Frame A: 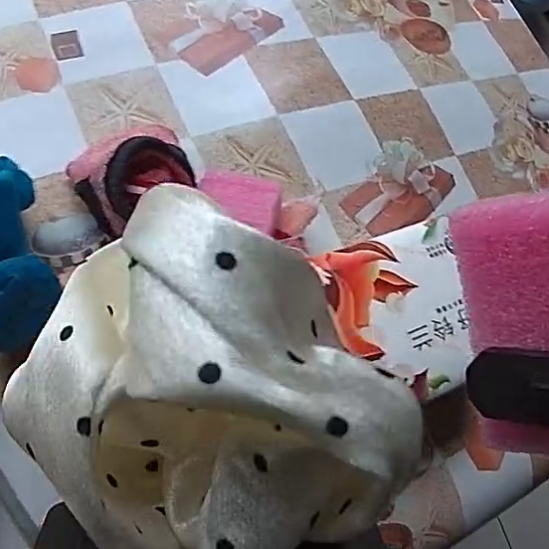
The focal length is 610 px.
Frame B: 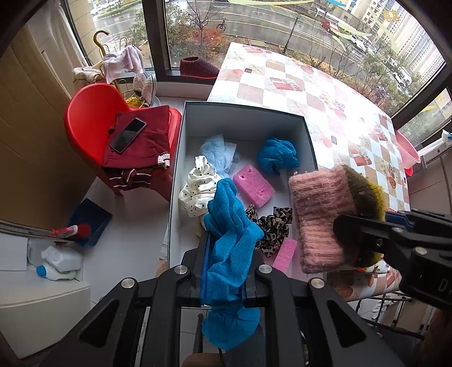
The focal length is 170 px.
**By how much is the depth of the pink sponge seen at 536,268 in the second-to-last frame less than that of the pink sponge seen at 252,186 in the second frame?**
153 mm.

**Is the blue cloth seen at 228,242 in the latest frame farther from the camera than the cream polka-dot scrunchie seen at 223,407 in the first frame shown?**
Yes.

